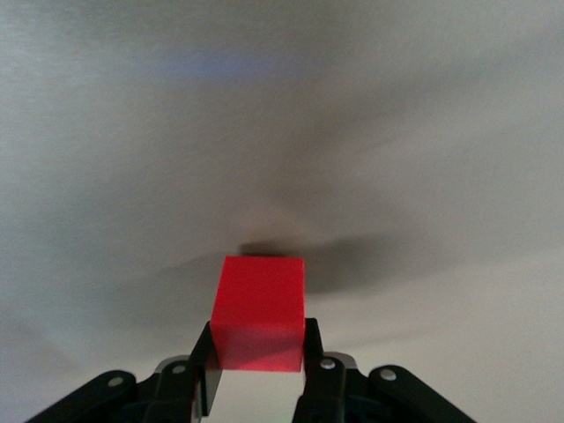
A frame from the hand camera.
Q: Is the red cube's width under 20 millimetres? Answer yes or no.
A: no
